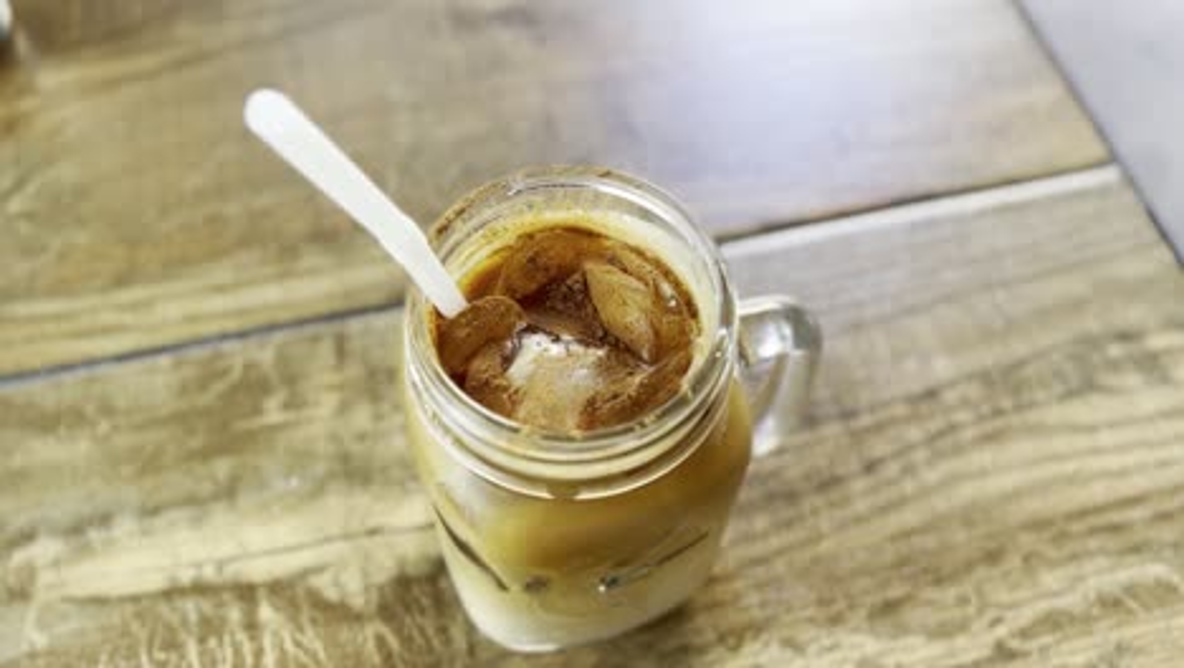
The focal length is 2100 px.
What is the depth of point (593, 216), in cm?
50.0
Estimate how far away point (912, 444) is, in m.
0.566
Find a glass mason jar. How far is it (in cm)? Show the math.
Pixel: (605, 482)
Opposite edges: (540, 649), (661, 193)
Size in the image = √((661 − 540)² + (649 − 193)²) = 472 px
True size ≈ 10.9 cm
Depth = focal length × true size / size in the image = 2100 × 10.9 / 472 = 48.5 cm
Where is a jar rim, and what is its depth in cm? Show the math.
Pixel: (578, 441)
Opposite edges: (514, 466), (653, 185)
Size in the image = √((653 − 514)² + (466 − 185)²) = 313 px
True size ≈ 6.8 cm
Depth = focal length × true size / size in the image = 2100 × 6.8 / 313 = 45.6 cm
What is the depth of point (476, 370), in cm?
47.0
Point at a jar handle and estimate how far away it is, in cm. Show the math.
Pixel: (777, 365)
Opposite edges: (770, 451), (777, 297)
Size in the image = √((777 − 770)² + (451 − 297)²) = 154 px
True size ≈ 3.9 cm
Depth = focal length × true size / size in the image = 2100 × 3.9 / 154 = 53.2 cm
